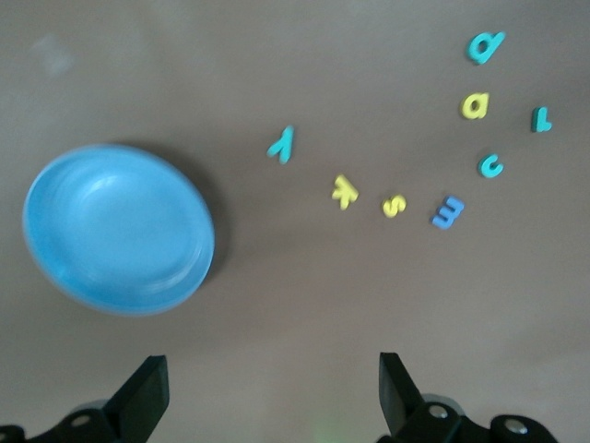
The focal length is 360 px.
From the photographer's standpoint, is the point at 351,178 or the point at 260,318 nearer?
the point at 351,178

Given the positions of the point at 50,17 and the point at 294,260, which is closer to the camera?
the point at 50,17

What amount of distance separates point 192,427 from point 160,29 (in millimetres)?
538

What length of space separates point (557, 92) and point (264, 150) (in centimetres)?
31.6

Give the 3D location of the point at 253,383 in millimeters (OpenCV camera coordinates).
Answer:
(-65, 227, 513)

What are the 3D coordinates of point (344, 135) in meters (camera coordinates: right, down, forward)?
(0.049, -0.096, 0.381)

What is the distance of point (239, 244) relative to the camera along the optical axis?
0.42 meters

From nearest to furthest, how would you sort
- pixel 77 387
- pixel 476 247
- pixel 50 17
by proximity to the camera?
pixel 50 17 → pixel 476 247 → pixel 77 387

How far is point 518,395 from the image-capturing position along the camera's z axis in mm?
553

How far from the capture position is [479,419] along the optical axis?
570 mm

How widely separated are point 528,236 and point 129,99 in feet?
1.59

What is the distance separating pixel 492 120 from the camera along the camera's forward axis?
0.38m

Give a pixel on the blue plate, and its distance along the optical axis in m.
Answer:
(118, 229), 0.403 m

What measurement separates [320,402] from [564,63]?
52.4cm

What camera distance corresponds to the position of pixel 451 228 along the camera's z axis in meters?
0.43

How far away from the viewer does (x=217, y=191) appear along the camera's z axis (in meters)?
0.40

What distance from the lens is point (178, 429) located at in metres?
0.54

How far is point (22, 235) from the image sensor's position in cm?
40.6
